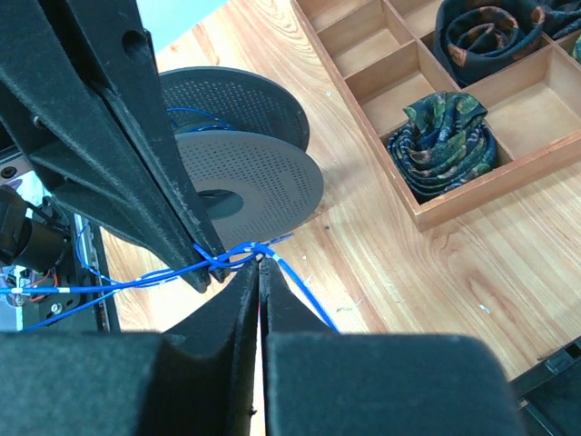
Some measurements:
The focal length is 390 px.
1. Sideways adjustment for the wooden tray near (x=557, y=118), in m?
0.262 meters to the right.
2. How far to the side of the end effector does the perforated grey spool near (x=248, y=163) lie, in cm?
1.7 centimeters to the left.
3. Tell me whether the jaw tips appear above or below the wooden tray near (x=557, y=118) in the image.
Below.
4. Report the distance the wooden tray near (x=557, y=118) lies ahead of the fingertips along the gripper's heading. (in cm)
21.7 centimeters.
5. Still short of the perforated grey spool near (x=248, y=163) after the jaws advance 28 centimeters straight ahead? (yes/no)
No.
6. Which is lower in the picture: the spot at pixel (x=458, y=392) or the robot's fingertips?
The spot at pixel (x=458, y=392).
